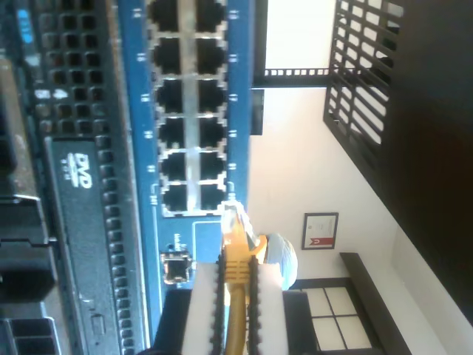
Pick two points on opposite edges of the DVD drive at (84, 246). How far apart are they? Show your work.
Actual span ≈ 1.6 cm
Endpoints: (65, 249), (107, 243)
Apparent span = sqrt((107 - 65)^2 + (249 - 243)^2) = 42 px
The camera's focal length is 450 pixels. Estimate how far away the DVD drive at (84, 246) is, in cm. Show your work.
Distance from the camera = focal length * actual span / apparent span = 450 * 1.6 / 42 = 17.1 cm
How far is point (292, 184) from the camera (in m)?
3.824
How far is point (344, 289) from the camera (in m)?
4.377
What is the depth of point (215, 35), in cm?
15.3
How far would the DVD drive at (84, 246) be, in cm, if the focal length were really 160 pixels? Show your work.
Distance from the camera = focal length * actual span / apparent span = 160 * 1.6 / 42 = 6.1 cm
